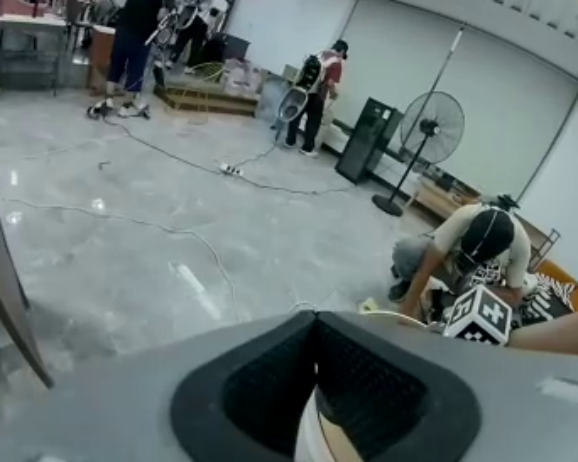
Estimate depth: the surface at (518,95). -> 2.27 meters
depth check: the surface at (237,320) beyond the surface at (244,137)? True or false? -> false
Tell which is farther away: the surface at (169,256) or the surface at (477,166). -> the surface at (477,166)
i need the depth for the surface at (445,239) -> 1.17 meters
